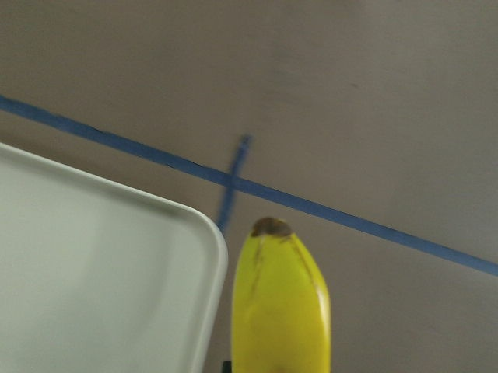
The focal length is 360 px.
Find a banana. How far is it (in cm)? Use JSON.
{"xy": [281, 301], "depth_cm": 13.1}
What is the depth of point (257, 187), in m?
0.282
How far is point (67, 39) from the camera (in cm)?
26.9
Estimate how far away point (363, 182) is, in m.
0.296
